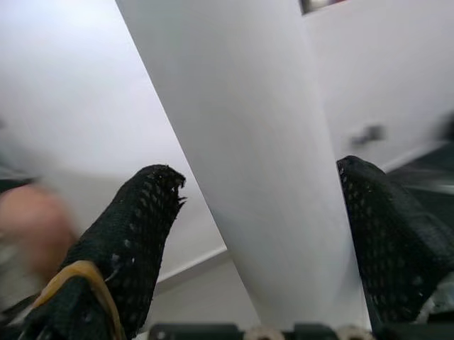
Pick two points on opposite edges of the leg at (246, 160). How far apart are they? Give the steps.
Real size ≈ 3.4 cm
Opposite edges: (198, 182), (326, 125)
Size in the image = √((326 − 198)² + (182 − 125)²) = 140 px
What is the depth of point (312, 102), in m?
0.06
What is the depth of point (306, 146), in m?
0.06
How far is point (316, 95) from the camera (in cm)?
6.3
